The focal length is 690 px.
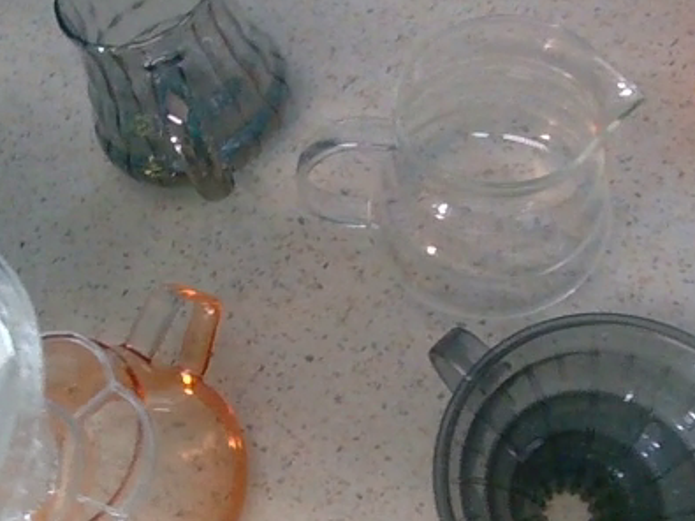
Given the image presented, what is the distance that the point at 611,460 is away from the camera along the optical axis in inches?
10.06

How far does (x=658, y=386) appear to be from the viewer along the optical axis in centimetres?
22.9

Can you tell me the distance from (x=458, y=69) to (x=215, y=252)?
164 mm

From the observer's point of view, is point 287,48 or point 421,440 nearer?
point 421,440

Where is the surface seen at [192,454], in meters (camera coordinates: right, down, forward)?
(-0.070, 0.087, 0.301)

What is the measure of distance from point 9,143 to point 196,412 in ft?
0.704

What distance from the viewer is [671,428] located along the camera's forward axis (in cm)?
23.2

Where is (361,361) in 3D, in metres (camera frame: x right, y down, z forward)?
(0.006, 0.047, 0.315)

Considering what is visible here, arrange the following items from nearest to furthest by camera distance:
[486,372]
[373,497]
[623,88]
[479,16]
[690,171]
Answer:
[486,372] < [373,497] < [690,171] < [623,88] < [479,16]

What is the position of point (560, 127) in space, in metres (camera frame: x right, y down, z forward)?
(0.106, -0.066, 0.355)

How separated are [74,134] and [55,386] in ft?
0.719

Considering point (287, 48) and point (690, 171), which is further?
point (287, 48)

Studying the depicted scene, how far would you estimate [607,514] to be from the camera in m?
0.264

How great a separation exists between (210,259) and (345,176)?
8.2 centimetres

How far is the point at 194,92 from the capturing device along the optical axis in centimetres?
31.2

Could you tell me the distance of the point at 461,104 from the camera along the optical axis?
0.373 metres

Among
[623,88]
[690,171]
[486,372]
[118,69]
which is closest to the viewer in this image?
[486,372]

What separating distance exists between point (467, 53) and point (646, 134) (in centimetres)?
10.3

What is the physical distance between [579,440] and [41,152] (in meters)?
0.329

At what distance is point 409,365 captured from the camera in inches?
12.24

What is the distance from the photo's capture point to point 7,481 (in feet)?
0.461

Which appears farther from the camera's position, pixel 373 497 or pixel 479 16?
pixel 479 16

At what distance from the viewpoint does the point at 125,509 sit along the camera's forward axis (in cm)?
20.5
